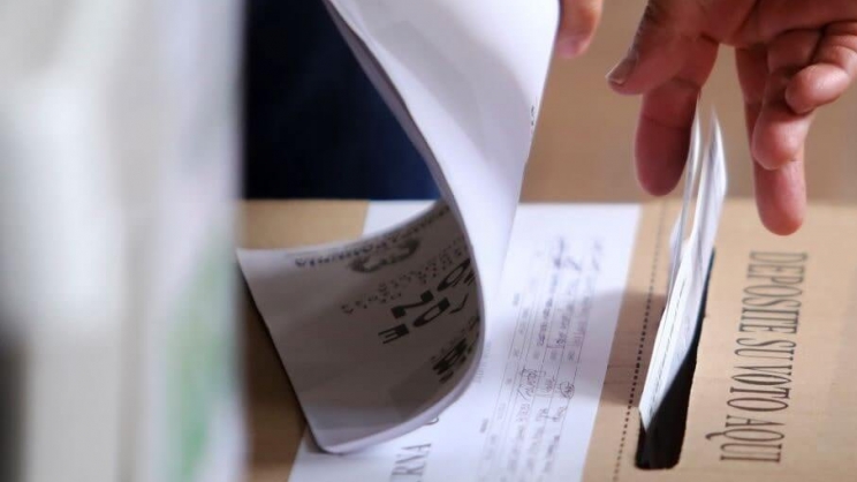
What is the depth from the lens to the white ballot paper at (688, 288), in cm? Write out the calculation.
Opposite edges: (710, 110), (649, 428)
Real size across the view ≈ 13.0 cm
Size in pixels = √((710 − 649)² + (428 − 110)²) = 324 px
Focal length ≈ 2930 px
Depth = focal length × real size ÷ size in pixels = 2930 × 13.0 ÷ 324 = 117.6 cm
